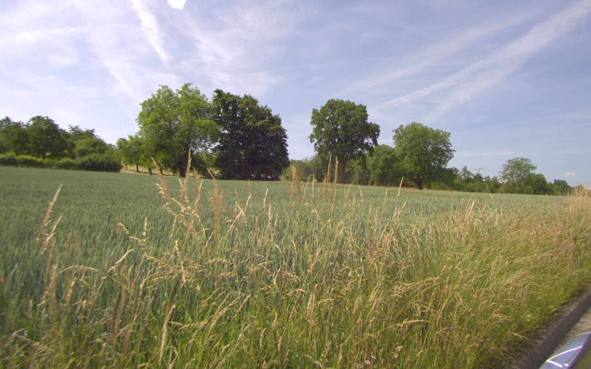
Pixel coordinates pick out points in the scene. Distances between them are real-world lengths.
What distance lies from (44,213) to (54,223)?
0.37 m

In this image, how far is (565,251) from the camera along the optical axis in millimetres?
5453

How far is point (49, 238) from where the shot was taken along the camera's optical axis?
10.7 feet

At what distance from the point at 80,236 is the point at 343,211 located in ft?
16.0

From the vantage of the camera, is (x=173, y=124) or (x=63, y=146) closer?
(x=173, y=124)

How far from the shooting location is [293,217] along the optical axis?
6118mm

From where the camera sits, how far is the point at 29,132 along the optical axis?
57.7 meters

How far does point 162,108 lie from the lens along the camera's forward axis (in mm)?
51011

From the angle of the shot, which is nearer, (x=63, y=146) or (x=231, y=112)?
(x=231, y=112)

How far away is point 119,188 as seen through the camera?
12.5 metres

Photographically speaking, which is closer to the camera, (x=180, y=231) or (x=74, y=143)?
(x=180, y=231)

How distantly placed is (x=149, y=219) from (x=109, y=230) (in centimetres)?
50

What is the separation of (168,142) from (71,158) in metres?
30.6

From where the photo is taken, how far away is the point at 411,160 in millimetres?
78202

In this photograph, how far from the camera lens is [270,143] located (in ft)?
171

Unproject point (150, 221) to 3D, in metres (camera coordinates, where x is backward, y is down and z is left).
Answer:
(-4.32, 0.45, 1.80)

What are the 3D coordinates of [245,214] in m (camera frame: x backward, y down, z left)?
(-5.61, 0.45, 0.79)

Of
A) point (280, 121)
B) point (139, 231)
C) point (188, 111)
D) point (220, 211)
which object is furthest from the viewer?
point (280, 121)

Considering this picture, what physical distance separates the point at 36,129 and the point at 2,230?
233 feet

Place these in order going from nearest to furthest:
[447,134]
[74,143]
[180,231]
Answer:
[180,231], [74,143], [447,134]

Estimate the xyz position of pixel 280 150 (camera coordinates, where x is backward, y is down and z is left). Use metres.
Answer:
(-51.54, -4.72, 2.17)

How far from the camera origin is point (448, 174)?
77.8 m

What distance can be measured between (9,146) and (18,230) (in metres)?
71.8
